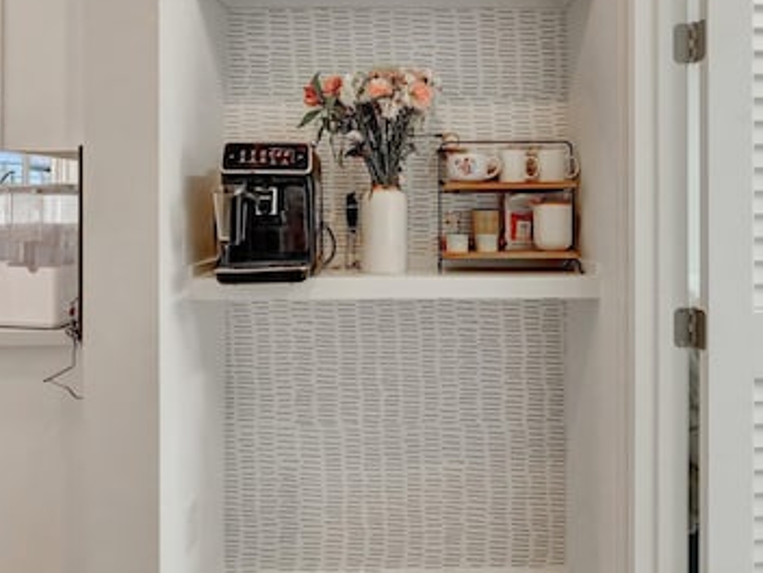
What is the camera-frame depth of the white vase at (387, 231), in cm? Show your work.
Opposite edges: (384, 188), (384, 274)
Actual size parallel to the image plane ≈ 22.1 cm
Apparent size = 274 - 188 = 86 px
Focal length ≈ 710 px
Distance = focal length · actual size / apparent size = 710 · 22.1 / 86 = 182.5 cm
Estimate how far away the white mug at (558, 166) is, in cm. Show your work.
Opposite edges: (536, 163), (575, 163)
Actual size parallel to the image plane ≈ 10.7 cm
Apparent size = 575 - 536 = 39 px
Distance = focal length · actual size / apparent size = 710 · 10.7 / 39 = 194.8 cm
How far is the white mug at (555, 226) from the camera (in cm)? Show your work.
Opposite edges: (553, 202), (553, 251)
Actual size parallel to the image plane ≈ 13.0 cm
Apparent size = 251 - 202 = 49 px
Distance = focal length · actual size / apparent size = 710 · 13.0 / 49 = 188.4 cm
